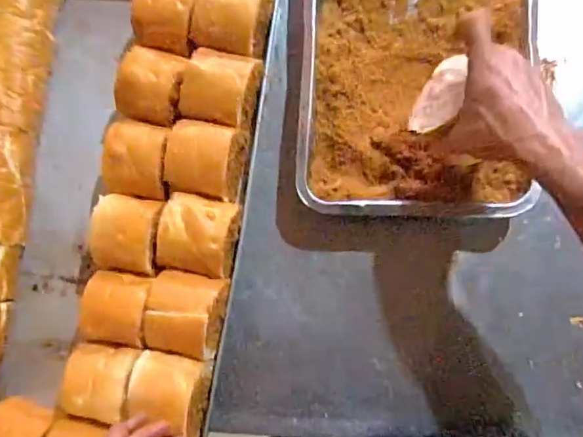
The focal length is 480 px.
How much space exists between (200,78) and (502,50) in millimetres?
303

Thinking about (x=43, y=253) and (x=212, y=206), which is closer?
(x=212, y=206)

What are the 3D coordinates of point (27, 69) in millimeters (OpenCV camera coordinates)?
(-325, -183, 592)

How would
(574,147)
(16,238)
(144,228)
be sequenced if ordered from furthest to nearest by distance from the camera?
(16,238)
(144,228)
(574,147)

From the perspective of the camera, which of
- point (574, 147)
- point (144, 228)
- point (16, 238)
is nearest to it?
point (574, 147)

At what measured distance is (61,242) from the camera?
0.59 m

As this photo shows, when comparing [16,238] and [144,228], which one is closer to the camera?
[144,228]

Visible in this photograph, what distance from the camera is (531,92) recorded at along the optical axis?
406mm

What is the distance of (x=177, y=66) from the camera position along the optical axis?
54.2cm

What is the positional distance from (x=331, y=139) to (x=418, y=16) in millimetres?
187

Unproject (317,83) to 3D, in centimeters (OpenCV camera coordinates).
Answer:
(2.9, -15.3, 55.5)

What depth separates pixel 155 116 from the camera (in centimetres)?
54.2

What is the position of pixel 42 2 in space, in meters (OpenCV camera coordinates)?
(-0.315, -0.272, 0.614)

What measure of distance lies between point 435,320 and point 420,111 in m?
0.23

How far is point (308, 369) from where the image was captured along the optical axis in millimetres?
549

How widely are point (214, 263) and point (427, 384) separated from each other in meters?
0.27

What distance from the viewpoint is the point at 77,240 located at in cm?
60.0

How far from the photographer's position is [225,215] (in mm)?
512

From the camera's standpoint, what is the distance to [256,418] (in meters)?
0.53

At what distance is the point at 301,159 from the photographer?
0.54 m

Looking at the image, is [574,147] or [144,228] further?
[144,228]

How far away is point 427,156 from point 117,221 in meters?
0.35

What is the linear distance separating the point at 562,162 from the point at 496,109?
68 millimetres
